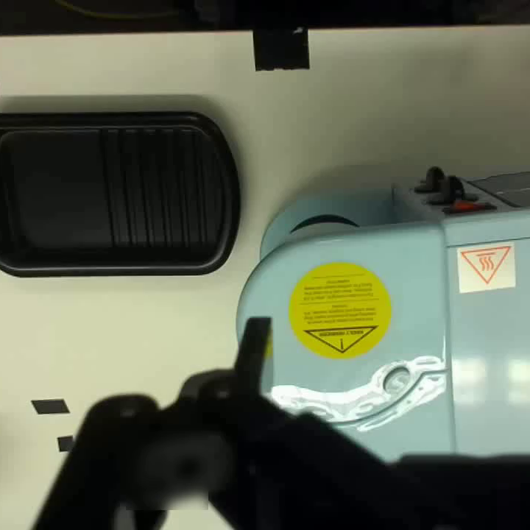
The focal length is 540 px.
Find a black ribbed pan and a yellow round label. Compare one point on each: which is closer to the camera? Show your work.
Black ribbed pan: pixel (101, 195), depth ≈ 54.1 cm
Yellow round label: pixel (340, 310), depth ≈ 34.4 cm
Comparison: 34.4 < 54.1
Closer: yellow round label
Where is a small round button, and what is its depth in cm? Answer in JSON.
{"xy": [397, 379], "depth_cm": 35.5}
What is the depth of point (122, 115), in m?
0.51
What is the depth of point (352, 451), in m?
0.09
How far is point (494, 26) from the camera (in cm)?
48.8
